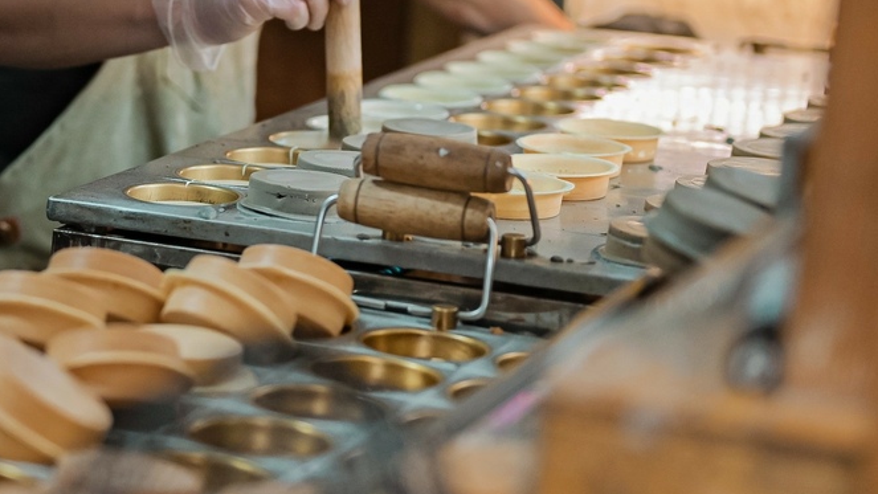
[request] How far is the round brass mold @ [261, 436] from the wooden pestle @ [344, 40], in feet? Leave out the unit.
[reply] 2.0
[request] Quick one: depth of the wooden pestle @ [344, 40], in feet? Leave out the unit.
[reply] 6.3
